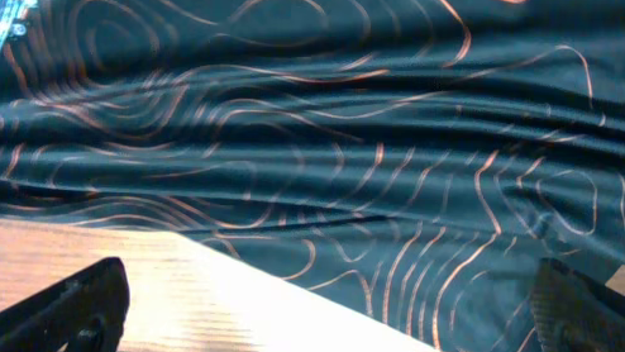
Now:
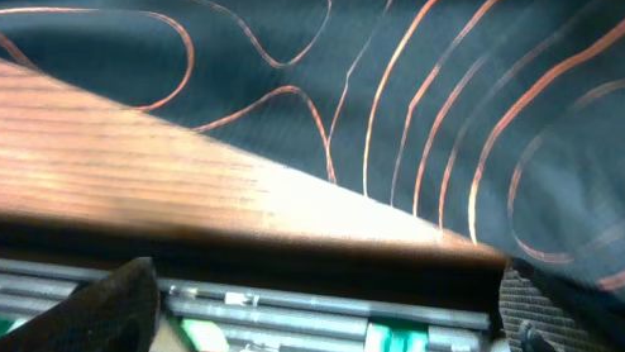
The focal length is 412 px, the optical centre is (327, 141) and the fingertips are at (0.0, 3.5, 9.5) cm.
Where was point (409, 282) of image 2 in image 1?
out of view
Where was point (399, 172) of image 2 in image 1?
[401, 311]
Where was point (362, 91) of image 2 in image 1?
[385, 273]
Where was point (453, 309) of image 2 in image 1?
out of view
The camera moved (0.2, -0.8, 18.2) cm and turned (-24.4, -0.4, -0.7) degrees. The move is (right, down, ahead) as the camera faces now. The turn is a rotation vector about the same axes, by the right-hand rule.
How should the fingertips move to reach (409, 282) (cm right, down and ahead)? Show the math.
Match in image 1: out of view, so can't triangulate
Depth: about 16.0 cm
Right of the camera = (x - centre x) * depth / focal length = (409 - 327) * 16.0 / 412 = 3.2 cm
Down from the camera = (y - centre y) * depth / focal length = (282 - 141) * 16.0 / 412 = 5.5 cm
From the fingertips = (right, down, depth) - fingertips = (3.2, 5.5, 16.0) - (0.0, 3.5, 9.5) = (3.2, 2.0, 6.5) cm
If I closed now, would that point be between the fingertips? no
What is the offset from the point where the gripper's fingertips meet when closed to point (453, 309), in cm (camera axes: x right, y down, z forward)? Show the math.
Match in image 1: out of view, so can't triangulate
Depth: about 14.8 cm
Right of the camera = (x - centre x) * depth / focal length = (453 - 327) * 14.8 / 412 = 4.5 cm
Down from the camera = (y - centre y) * depth / focal length = (309 - 141) * 14.8 / 412 = 6.0 cm
From the fingertips = (right, down, depth) - fingertips = (4.5, 6.0, 14.8) - (0.0, 3.5, 9.5) = (4.5, 2.5, 5.3) cm
If I closed now, would that point be between the fingertips? no
